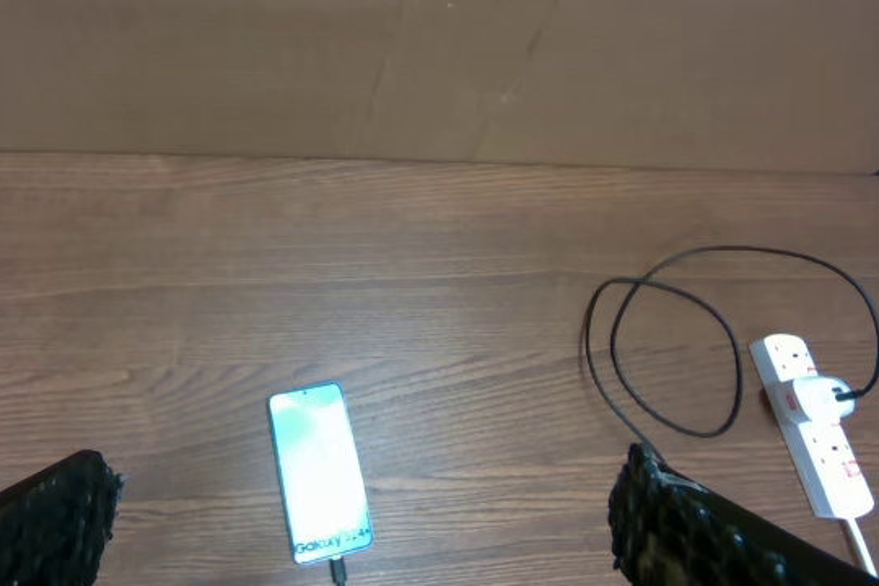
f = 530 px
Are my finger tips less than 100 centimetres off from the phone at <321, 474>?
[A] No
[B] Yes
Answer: [B]
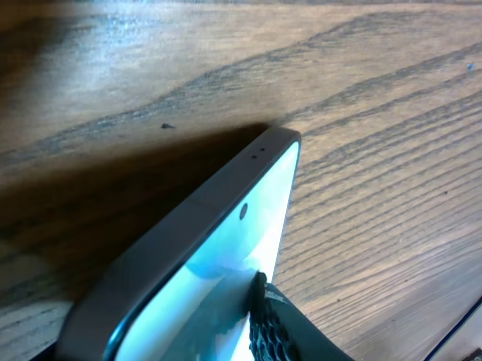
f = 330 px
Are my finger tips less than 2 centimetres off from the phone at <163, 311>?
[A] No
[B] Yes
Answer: [A]
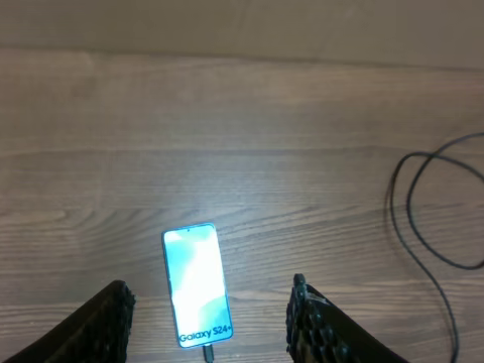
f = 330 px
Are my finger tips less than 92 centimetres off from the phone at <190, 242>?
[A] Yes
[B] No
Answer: [A]
